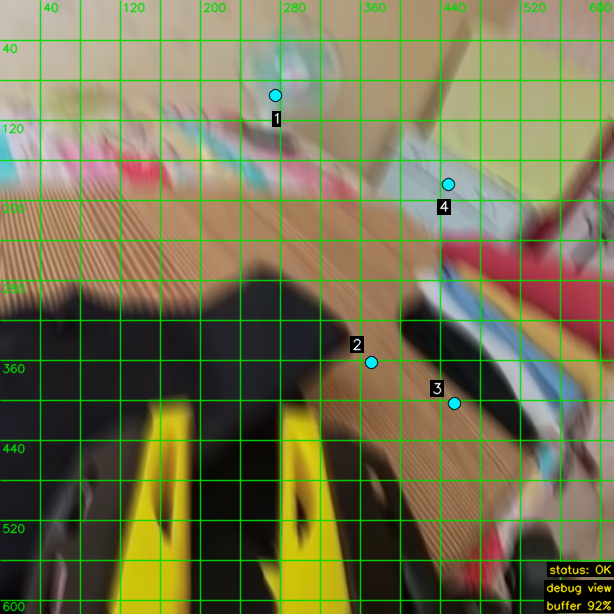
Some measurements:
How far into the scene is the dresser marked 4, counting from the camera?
2.352 m

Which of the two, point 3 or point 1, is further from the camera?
point 1

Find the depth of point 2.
0.620 m

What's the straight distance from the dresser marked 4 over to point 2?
2.112 m

